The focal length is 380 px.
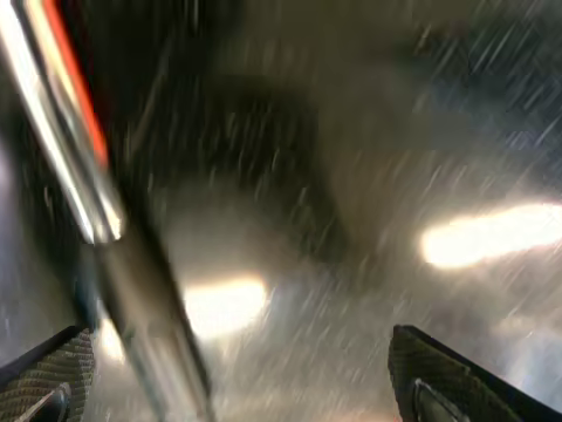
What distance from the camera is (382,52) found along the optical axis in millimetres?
82

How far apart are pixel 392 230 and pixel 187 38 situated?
0.070m

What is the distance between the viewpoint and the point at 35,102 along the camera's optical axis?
65 millimetres

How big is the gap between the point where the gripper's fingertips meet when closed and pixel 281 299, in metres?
0.015

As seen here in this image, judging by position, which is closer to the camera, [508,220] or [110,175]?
[110,175]

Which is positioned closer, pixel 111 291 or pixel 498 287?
pixel 111 291

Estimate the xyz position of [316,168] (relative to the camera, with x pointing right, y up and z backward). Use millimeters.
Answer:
(8, 10, -90)

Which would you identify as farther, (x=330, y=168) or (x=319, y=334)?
(x=319, y=334)

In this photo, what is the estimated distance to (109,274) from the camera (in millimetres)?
88

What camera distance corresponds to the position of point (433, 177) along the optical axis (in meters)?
0.101

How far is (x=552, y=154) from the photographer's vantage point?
108 mm

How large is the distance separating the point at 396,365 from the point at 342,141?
0.055 m

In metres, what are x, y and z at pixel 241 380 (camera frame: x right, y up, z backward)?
(-0.012, -0.053, -0.119)

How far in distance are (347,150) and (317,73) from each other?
1.9cm

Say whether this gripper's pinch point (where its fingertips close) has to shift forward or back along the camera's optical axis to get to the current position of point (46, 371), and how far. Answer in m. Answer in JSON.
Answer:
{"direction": "back", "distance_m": 0.029}

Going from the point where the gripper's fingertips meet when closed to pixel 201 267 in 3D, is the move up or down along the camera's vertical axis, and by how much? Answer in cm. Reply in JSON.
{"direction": "up", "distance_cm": 1.7}

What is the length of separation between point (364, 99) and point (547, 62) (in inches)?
1.76

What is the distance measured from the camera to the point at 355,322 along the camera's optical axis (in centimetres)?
12.0

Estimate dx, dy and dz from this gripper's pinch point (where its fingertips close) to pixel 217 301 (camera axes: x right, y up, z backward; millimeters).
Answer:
(-7, 7, -3)

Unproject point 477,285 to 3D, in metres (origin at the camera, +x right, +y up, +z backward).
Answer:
(0.061, -0.023, -0.126)

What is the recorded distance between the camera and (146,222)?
0.277 ft

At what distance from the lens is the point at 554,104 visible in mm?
100

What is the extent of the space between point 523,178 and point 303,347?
0.078 m

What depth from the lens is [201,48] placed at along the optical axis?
0.071 meters

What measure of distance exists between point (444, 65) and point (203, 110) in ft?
0.174
